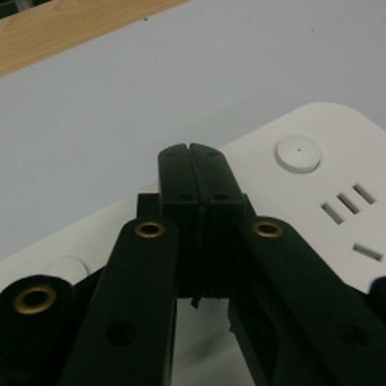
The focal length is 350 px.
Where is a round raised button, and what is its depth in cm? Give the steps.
Position in the image: (298, 151)
Opposite edges: (275, 153), (320, 153)
Size in the image = 320 − 275 = 45 px
Actual size ≈ 1.5 cm
Distance from the camera = focal length × actual size ÷ size in the image = 350 × 1.5 ÷ 45 = 11.7 cm
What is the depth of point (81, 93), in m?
0.191
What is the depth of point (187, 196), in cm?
8.1
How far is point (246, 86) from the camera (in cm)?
18.3
